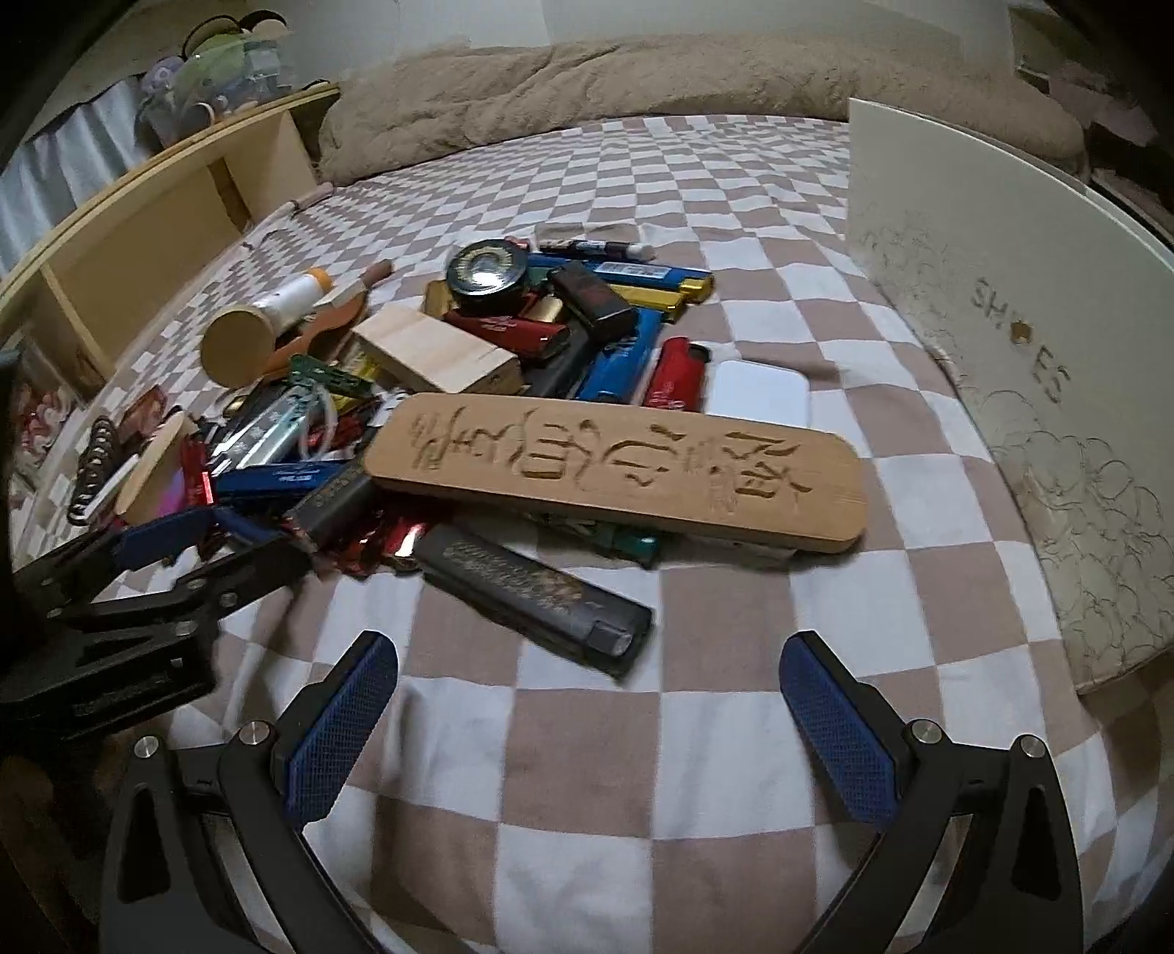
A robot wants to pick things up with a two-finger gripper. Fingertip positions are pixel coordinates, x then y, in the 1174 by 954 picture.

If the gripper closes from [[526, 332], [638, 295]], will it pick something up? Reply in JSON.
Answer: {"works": false, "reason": "blocked"}

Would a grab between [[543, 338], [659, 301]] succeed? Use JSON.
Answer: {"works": false, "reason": "blocked"}

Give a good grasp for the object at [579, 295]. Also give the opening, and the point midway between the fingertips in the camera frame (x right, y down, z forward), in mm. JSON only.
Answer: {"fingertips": [[548, 316], [625, 289]], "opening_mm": 44, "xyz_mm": [-2, -105, 217]}

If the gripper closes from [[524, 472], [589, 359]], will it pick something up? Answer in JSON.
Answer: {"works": false, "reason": "finger_hits_object"}

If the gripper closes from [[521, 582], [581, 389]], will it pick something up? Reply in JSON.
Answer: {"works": true}

